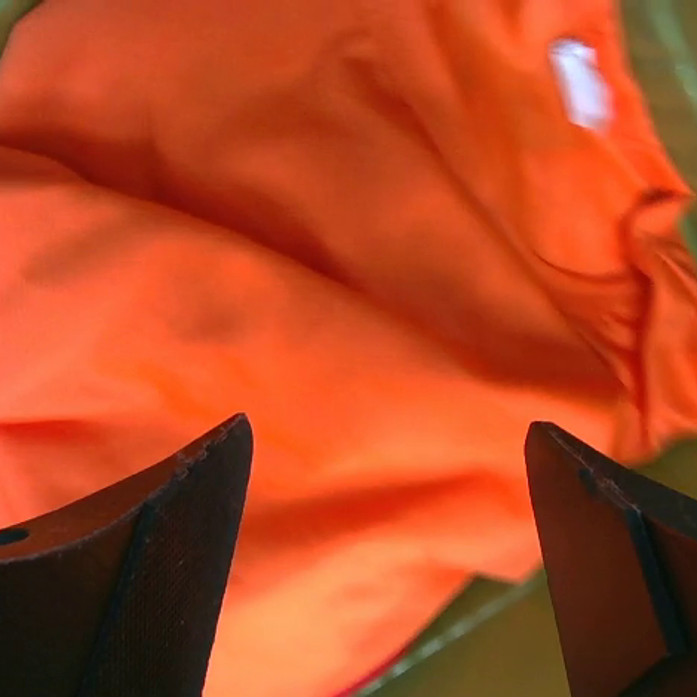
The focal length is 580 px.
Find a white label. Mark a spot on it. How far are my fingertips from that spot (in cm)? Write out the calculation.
Where the fingertips would meet: pixel (393, 430), depth ~ 14.9 cm
White label: pixel (585, 88), depth ~ 18.1 cm
Ahead = object depth - fingertip depth = 18.1 - 14.9 = 3.2 cm
Right of the fingertips ~ 5.9 cm
Down from the fingertips ~ -10.3 cm
Straight-line distance = sqrt(ahead**2 + right**2 + down**2) = sqrt(3.2**2 + 5.9**2 + (-10.3)**2) = 12.3 cm
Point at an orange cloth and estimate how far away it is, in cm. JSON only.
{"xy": [331, 218], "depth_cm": 17.1}
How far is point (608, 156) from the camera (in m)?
0.194
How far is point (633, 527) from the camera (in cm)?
8.5
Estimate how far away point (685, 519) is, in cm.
8.1
